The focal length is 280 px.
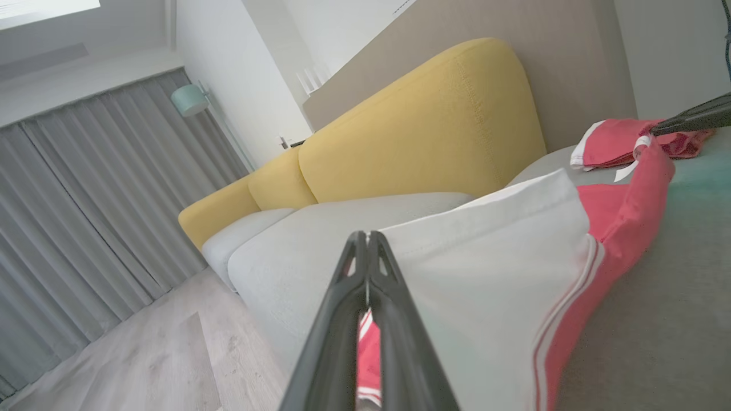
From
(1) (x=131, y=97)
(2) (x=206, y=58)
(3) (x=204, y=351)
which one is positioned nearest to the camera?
(3) (x=204, y=351)

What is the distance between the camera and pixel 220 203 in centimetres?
242.0

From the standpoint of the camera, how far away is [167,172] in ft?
9.63

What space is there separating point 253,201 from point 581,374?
2.63 metres

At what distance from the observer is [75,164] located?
2.51 m

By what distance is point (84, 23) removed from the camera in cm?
210.6

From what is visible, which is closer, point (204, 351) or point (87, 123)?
point (204, 351)

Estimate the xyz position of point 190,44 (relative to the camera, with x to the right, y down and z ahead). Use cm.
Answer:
(-163.1, -161.3, 252.3)

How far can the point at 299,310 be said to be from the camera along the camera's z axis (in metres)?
0.55

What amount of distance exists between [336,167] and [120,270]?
2806 millimetres

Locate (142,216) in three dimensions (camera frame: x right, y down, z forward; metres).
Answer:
(-2.289, -0.007, 2.797)

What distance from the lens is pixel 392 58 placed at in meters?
1.11

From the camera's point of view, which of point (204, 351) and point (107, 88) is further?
point (107, 88)

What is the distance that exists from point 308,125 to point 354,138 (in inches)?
34.72

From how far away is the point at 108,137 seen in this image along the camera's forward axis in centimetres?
265.8

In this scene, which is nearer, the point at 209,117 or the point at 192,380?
the point at 192,380

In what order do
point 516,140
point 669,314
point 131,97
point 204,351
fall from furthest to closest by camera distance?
point 131,97, point 204,351, point 516,140, point 669,314

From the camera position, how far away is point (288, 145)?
2.19 metres

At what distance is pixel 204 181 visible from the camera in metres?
3.13

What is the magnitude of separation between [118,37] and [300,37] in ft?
6.78

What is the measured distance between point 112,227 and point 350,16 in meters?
2.94

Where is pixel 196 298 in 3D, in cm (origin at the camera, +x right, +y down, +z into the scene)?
(-133.3, 64.6, 217.2)

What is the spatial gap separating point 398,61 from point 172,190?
2.91m
